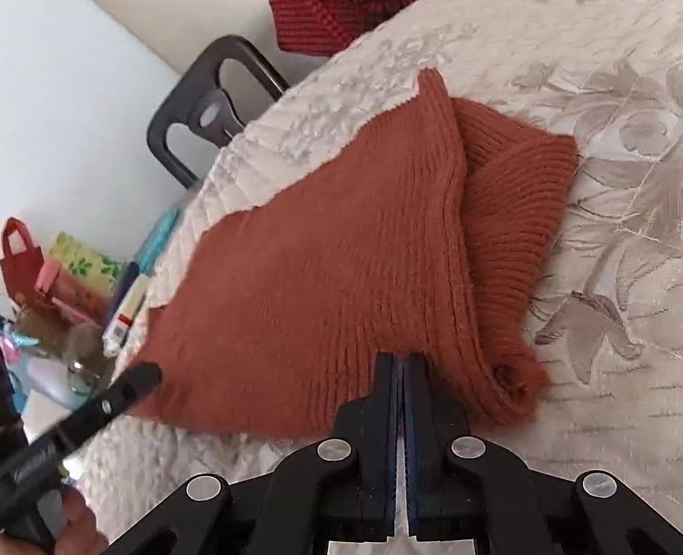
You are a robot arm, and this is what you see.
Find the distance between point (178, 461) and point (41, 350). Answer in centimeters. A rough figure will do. 56 cm
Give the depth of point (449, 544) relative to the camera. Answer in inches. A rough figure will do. 4 in
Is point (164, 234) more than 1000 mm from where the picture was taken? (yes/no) no
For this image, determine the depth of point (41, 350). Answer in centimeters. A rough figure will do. 59 cm
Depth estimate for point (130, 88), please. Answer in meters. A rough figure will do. 1.01 m
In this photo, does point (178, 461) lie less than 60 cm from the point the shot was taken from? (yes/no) yes
